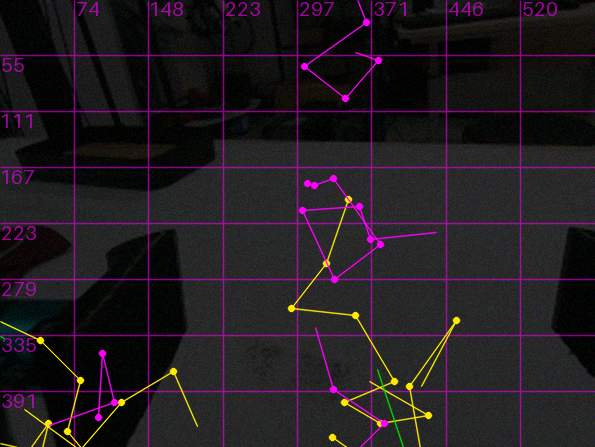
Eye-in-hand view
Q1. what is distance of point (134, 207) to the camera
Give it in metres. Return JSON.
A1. {"estimate_m": 0.391}

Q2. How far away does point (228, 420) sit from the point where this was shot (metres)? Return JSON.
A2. {"estimate_m": 0.177}

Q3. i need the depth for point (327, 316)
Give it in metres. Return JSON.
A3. {"estimate_m": 0.225}

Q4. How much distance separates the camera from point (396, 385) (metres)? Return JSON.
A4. {"estimate_m": 0.180}

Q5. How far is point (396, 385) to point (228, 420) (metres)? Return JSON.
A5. {"estimate_m": 0.066}

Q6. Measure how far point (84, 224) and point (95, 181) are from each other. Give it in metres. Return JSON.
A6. {"estimate_m": 0.093}

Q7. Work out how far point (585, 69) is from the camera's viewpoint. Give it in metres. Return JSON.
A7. {"estimate_m": 1.625}

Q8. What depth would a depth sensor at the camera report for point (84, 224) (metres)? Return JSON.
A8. {"estimate_m": 0.371}

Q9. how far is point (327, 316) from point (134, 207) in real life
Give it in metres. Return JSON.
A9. {"estimate_m": 0.230}

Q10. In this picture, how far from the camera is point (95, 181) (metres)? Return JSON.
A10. {"estimate_m": 0.451}

